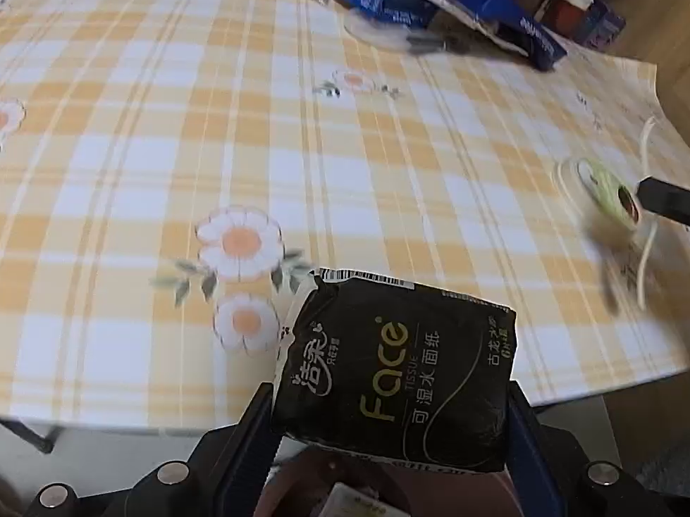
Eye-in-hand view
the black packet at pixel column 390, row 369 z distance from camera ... 4 in.
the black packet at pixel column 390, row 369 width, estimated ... 2 in.
